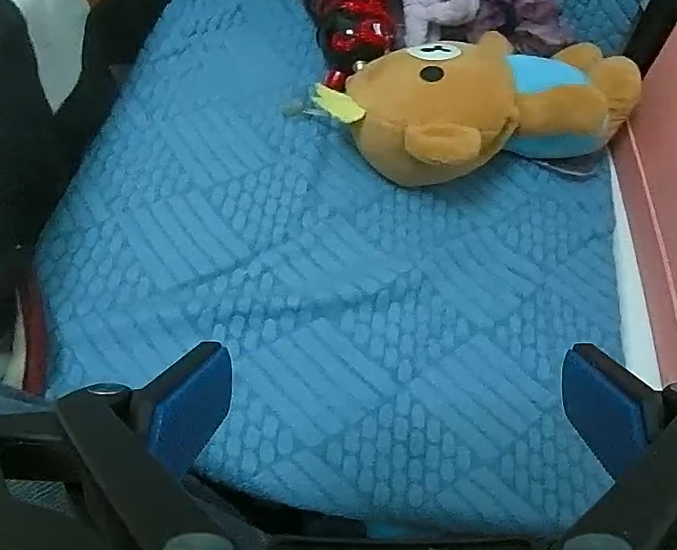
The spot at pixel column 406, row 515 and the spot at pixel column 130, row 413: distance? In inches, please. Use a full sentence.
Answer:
As the crow flies, the spot at pixel column 406, row 515 to the spot at pixel column 130, row 413 is 9.2 in.
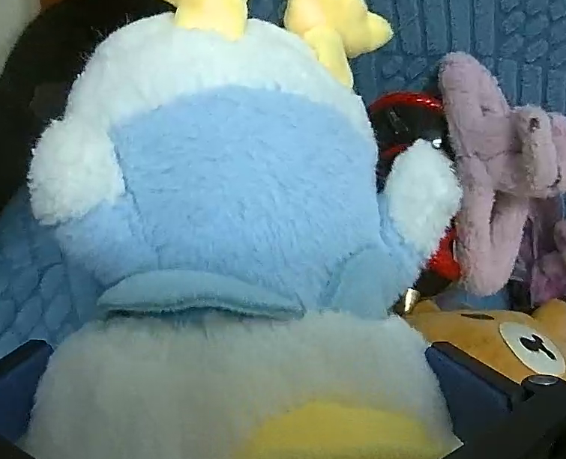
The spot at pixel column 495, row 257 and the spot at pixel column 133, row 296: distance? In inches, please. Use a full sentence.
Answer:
As the crow flies, the spot at pixel column 495, row 257 to the spot at pixel column 133, row 296 is 7.3 in.
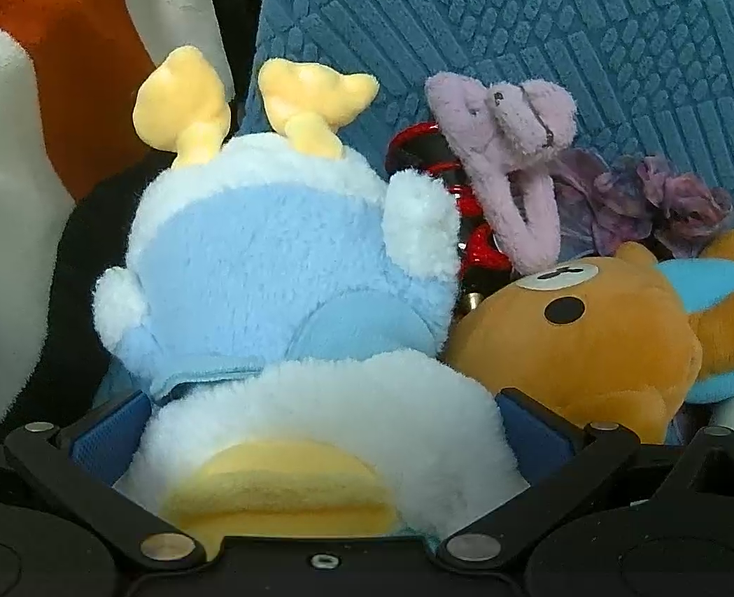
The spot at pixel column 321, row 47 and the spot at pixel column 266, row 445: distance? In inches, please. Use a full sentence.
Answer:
As the crow flies, the spot at pixel column 321, row 47 to the spot at pixel column 266, row 445 is 9.8 in.
